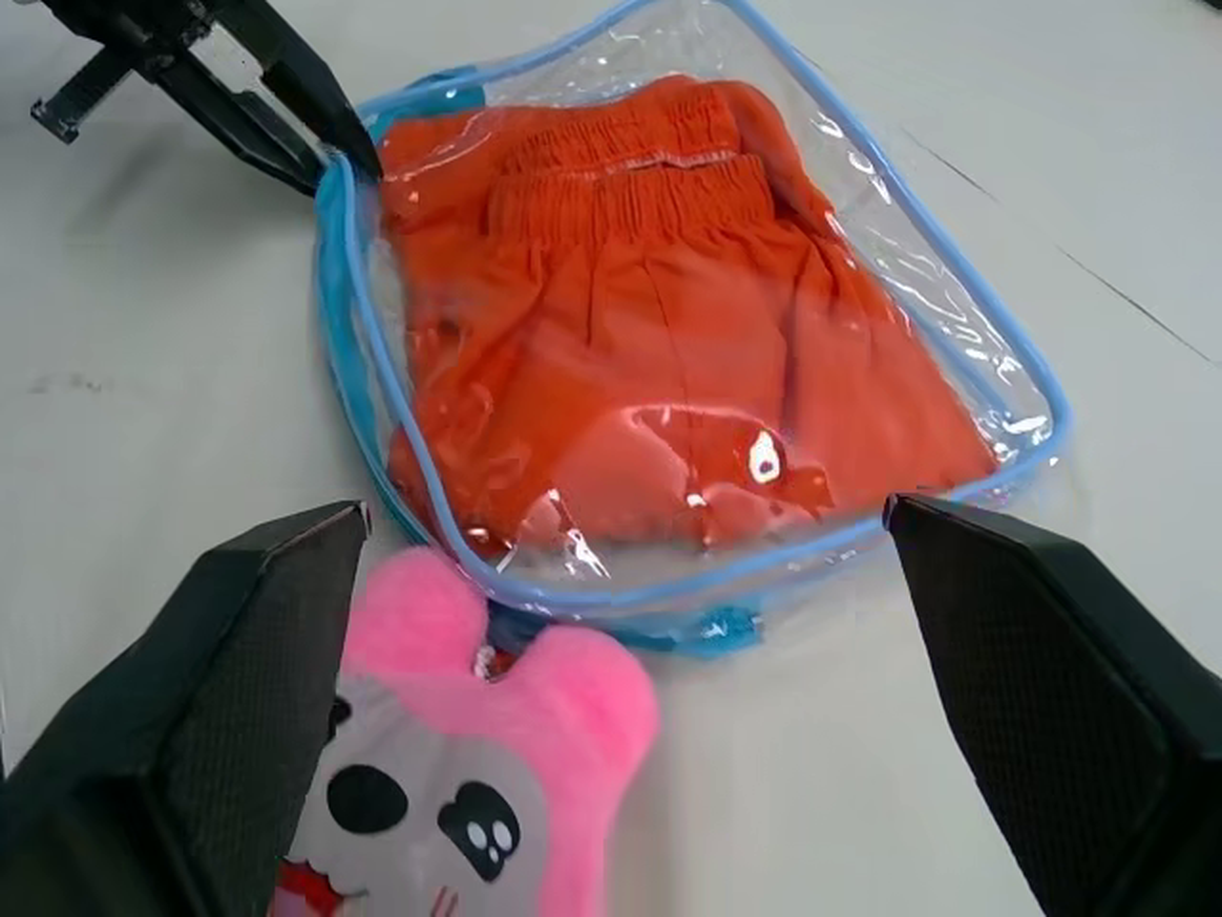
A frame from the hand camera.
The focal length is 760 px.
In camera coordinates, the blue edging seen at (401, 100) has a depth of 30cm.
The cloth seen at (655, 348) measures 16cm across.
